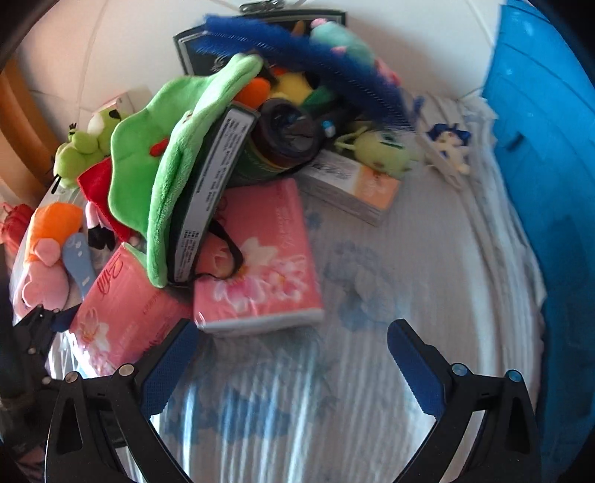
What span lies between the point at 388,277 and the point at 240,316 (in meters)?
0.133

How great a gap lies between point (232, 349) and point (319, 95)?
0.250 metres

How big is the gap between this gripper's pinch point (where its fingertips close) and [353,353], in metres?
0.076

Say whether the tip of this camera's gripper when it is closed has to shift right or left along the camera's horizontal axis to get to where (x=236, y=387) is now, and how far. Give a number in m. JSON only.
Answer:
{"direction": "left", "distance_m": 0.047}

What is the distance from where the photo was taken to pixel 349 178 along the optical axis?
0.211 metres

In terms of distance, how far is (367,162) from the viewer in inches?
8.34

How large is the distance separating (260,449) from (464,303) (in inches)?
8.77

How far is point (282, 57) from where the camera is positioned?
16.6cm

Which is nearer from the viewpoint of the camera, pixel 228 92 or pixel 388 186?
pixel 228 92

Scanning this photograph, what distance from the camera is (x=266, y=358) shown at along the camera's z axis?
0.565 feet

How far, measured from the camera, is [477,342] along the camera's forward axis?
0.492 feet

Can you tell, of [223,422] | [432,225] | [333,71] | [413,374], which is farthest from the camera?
[432,225]

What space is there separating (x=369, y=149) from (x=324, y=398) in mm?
230

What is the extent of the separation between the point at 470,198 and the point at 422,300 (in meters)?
0.161

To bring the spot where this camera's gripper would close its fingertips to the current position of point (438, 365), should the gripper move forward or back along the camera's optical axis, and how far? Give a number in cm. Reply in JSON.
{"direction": "back", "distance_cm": 6.1}

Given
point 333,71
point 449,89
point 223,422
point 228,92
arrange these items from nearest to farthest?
point 228,92 → point 223,422 → point 333,71 → point 449,89

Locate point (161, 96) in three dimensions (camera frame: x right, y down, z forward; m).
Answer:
(-0.118, -0.142, 0.145)

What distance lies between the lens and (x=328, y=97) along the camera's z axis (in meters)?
0.189

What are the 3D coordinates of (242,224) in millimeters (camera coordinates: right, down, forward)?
(-39, -23, 172)

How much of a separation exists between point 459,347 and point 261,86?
0.910 ft

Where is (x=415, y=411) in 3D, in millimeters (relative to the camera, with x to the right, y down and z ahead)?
(102, 131, 137)

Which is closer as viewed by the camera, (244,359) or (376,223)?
(244,359)

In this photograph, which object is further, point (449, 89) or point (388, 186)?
point (449, 89)

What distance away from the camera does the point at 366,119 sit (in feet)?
0.652

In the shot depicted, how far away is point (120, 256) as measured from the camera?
0.155 meters

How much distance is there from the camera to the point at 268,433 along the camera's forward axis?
14.2cm

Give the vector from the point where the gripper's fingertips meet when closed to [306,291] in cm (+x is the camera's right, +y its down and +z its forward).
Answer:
(0.7, -1.2, 1.4)
